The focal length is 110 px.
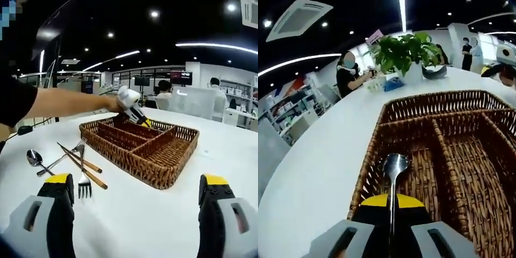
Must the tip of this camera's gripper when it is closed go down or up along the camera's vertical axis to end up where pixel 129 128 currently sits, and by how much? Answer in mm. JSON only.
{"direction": "up", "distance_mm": 52}

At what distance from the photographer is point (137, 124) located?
1.389 ft

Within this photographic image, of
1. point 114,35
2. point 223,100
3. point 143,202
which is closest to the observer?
point 143,202

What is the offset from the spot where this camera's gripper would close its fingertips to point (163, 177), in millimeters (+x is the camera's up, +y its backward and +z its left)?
(-33, -49, -41)

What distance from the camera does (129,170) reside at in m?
0.230

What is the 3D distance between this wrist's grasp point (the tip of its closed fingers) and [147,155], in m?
0.160

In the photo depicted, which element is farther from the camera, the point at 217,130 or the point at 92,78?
the point at 92,78

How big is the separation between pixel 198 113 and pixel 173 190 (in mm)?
897

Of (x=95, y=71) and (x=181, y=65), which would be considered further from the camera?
(x=95, y=71)

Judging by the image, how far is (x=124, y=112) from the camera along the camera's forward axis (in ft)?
1.495

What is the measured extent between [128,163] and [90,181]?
0.091 metres

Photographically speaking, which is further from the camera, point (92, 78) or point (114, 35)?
point (92, 78)

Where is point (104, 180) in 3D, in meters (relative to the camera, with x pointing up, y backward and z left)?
(-0.110, -0.222, 0.053)

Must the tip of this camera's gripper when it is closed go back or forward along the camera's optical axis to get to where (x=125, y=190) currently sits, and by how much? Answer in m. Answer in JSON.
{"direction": "forward", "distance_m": 0.069}

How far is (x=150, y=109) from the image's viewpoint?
3.348ft

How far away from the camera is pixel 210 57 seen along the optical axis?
9.957 ft

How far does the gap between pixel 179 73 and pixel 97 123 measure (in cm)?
292.1

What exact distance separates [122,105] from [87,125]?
15.5 centimetres

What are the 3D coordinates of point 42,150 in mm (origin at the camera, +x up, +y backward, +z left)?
(-74, -296, 293)

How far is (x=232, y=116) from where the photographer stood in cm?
166.4

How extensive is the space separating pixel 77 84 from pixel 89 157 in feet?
19.002

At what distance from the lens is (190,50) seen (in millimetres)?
3046

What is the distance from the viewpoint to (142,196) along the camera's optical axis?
0.612ft

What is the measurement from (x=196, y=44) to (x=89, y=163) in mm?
4189

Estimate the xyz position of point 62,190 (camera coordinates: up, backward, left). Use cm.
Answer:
(-4.9, -6.8, 5.2)

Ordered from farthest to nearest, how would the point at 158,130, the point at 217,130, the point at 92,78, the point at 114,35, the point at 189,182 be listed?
the point at 92,78
the point at 114,35
the point at 217,130
the point at 158,130
the point at 189,182

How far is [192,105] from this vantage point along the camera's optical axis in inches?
35.72
